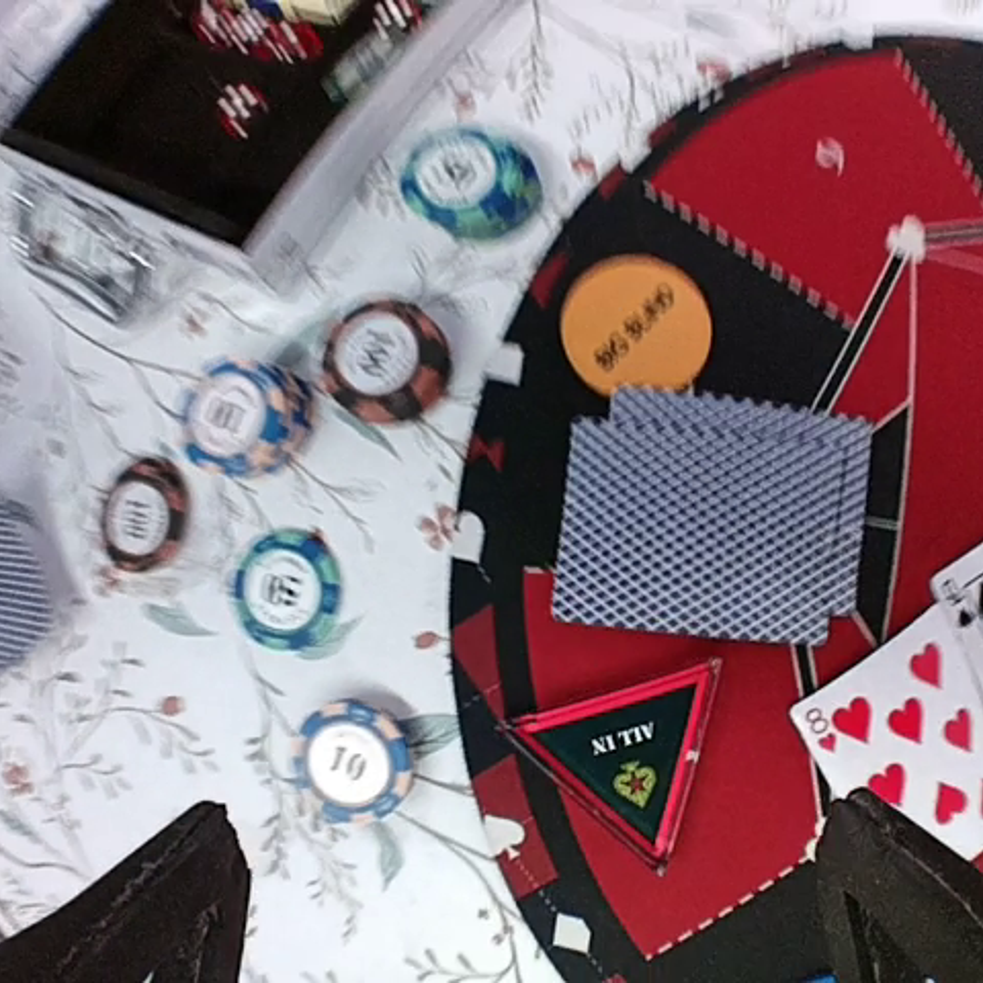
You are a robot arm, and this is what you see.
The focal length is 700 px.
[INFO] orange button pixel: column 637, row 326
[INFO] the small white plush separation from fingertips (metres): Not in frame
